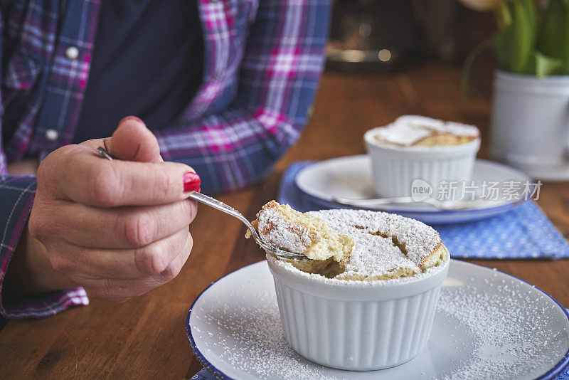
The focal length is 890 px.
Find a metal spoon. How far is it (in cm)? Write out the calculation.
Location: (231, 213)
Endpoints: (99, 146), (306, 257)
Apparent span = √((306 − 99)² + (257 − 146)²) = 235 px
True span ≈ 12.9 cm
Depth = focal length × true span / apparent span = 890 × 12.9 / 235 = 48.9 cm
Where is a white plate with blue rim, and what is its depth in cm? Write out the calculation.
Location: (360, 188)
Endpoints: (294, 180), (527, 199)
Apparent span = √((527 − 294)² + (199 − 180)²) = 234 px
True span ≈ 20.5 cm
Depth = focal length × true span / apparent span = 890 × 20.5 / 234 = 78.0 cm
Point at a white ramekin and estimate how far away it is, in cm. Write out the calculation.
Location: (355, 317)
Endpoints: (280, 313), (432, 320)
Apparent span = √((432 − 280)² + (320 − 313)²) = 152 px
True span ≈ 8.1 cm
Depth = focal length × true span / apparent span = 890 × 8.1 / 152 = 47.4 cm
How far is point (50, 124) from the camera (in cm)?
75.6
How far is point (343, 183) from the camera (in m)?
0.792
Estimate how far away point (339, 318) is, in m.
0.473
